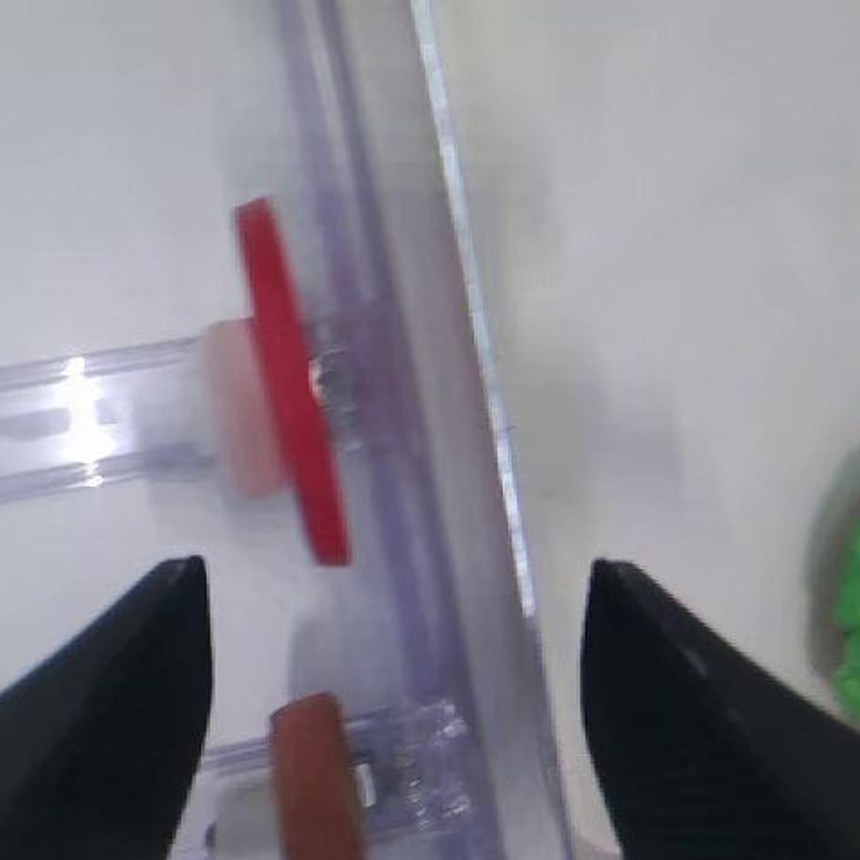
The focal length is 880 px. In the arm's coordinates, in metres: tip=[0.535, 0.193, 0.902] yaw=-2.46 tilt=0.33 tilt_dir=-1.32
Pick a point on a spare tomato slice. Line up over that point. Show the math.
Spare tomato slice: pixel (291, 431)
Going straight down, the gripper lands at: (360, 517)
Gap right in the picture ≈ -0.013 m
Gap up in the picture ≈ 0.018 m
Picture right, in the arm's axes = (cos(yaw), sin(yaw)) = (cos(-2.46), sin(-2.46)) = (-0.777, -0.630)
Picture up, in the arm's axes = (-sin(yaw), cos(yaw)) = (0.630, -0.777)
Move = gap right · picture right + gap up · picture up = -0.013 · (-0.777, -0.630) + 0.018 · (0.630, -0.777) = (0.021, -0.006) m
New position = tip + move = (0.535, 0.193) + (0.021, -0.006) = (0.556, 0.187) m
Distance to move = √(0.021² + (-0.006)²) = 0.022 m
Already lined up (within 0.02 m)? 0.022 ≥ 0.02, so no
